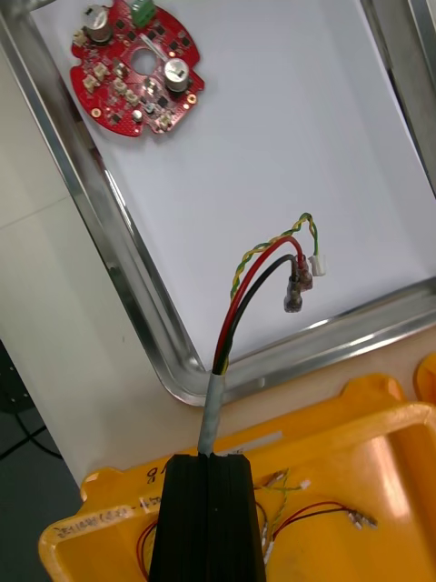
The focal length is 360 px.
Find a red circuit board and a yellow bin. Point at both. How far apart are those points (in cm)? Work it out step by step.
Red circuit board: pixel (167, 37), depth ≈ 25.0 cm
Yellow bin: pixel (374, 457), depth ≈ 30.3 cm
Gap in the image plane ≈ 36.3 cm
Depth gap = 30.3 - 25.0 = 5.3 cm
Straight-line distance = √(gap in the image plane² + depth gap²) = √(36.3² + 5.3²) = 36.7 cm
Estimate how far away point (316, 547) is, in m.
0.322
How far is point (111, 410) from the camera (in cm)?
31.5
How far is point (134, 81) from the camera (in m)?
0.251
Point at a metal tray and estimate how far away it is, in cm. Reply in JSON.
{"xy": [104, 213], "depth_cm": 25.9}
